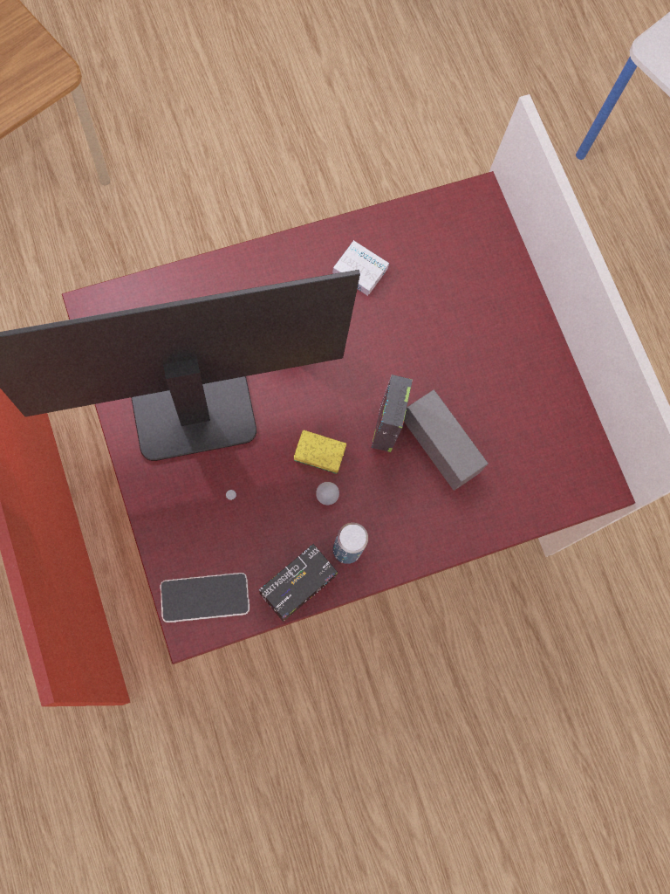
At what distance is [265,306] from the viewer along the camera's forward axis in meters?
1.40

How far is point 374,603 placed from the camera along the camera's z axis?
235.9 cm

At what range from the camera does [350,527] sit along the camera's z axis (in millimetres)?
1628

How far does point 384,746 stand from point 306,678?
0.801ft

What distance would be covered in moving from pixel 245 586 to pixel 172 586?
13.1 centimetres

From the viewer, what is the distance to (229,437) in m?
1.78

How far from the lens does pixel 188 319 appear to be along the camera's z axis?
138.5 centimetres

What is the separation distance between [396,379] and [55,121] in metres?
1.54

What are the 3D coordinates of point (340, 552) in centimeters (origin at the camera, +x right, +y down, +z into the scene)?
(1.0, 18.3, 165.7)

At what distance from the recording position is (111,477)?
7.872 ft

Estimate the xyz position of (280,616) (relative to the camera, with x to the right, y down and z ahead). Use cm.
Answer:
(-9.6, 29.9, 167.6)

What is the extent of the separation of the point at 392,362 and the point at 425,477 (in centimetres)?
23.7

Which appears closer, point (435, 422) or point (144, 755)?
point (435, 422)

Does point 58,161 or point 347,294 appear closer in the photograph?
point 347,294

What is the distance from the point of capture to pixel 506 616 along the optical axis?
2372mm

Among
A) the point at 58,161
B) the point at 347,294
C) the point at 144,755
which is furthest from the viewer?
the point at 58,161

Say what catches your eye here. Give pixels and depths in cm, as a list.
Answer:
- block (444, 440): 173.9 cm
- box (366, 265): 187.6 cm

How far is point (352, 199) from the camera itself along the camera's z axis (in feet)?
8.68
